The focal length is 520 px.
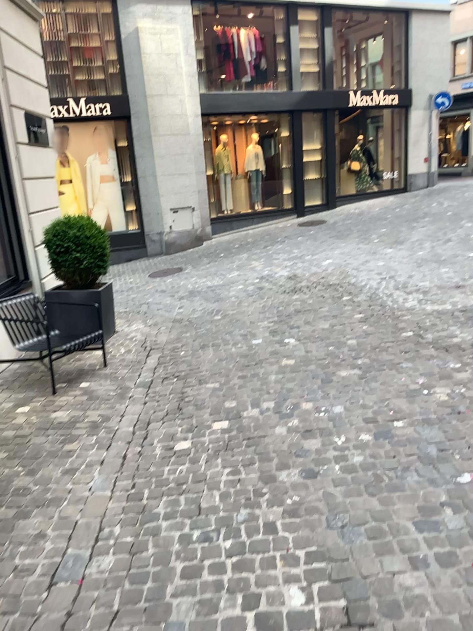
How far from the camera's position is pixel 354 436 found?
3.07 meters

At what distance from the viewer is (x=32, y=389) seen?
447 cm

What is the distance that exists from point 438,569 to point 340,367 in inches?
90.4

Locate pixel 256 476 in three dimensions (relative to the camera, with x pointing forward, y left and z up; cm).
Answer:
(280, -11, -89)

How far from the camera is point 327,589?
1.96m

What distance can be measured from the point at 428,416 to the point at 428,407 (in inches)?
5.8

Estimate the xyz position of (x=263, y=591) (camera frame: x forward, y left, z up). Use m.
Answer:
(1.99, -0.11, -1.07)

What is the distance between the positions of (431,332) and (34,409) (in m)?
3.40

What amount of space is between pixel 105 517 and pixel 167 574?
59 cm

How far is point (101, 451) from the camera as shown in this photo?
3318 millimetres

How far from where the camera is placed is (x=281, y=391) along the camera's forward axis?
12.7ft

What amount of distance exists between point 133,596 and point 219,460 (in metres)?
1.03

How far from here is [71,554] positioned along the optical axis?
2363mm

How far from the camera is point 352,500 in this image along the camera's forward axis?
8.12 feet

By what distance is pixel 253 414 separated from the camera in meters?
3.56

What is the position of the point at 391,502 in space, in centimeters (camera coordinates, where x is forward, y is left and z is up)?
(241, -72, -89)

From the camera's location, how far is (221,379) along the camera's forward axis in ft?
14.1

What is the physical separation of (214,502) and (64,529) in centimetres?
74
